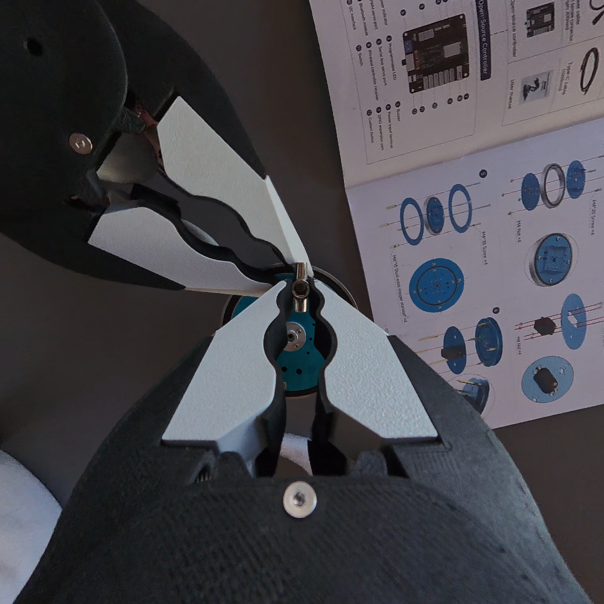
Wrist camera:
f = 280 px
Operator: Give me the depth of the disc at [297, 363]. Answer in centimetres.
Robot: 18.7 cm
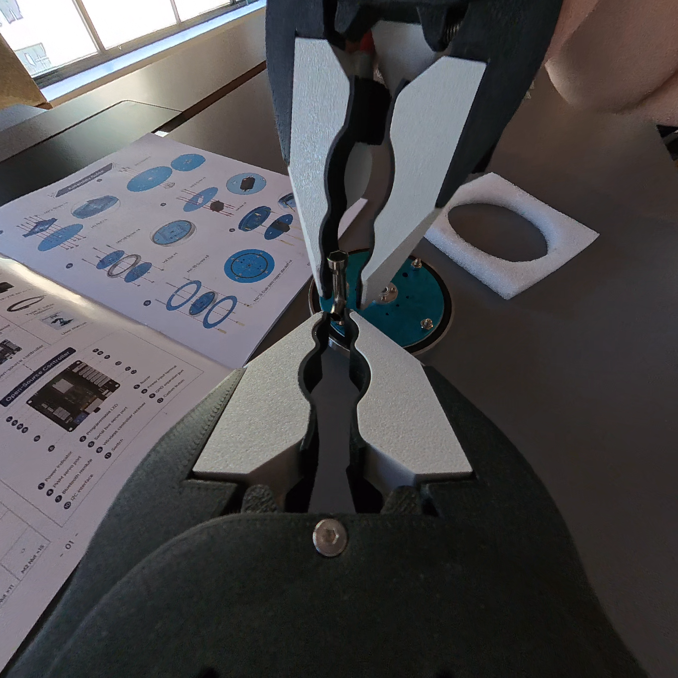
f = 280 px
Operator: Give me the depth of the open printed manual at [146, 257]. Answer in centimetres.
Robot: 23.1 cm
